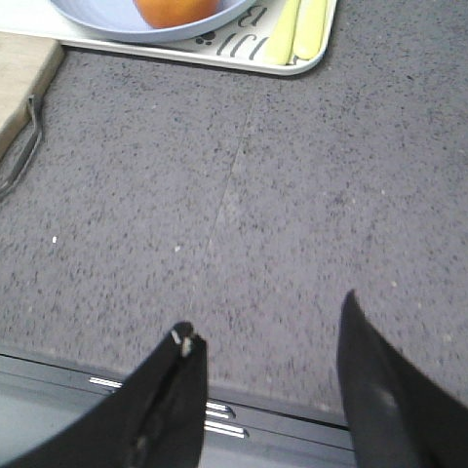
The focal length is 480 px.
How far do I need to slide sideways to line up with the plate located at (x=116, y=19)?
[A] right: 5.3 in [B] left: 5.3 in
B
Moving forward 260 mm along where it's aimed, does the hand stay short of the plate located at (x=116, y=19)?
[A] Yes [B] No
A
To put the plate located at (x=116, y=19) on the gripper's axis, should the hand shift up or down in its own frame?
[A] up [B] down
A
